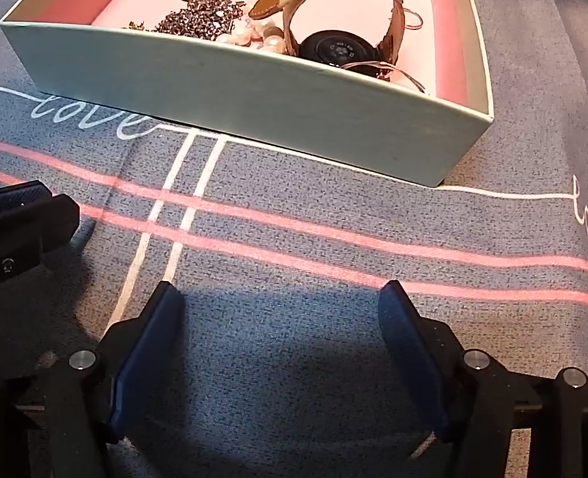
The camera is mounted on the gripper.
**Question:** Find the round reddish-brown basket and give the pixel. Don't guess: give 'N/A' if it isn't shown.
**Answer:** N/A

**Question:** Give the pixel coordinates of the box. Don't guess: give 'N/A' if it isn't shown.
**Answer:** (278,104)

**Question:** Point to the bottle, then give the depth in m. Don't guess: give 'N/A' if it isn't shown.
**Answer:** N/A

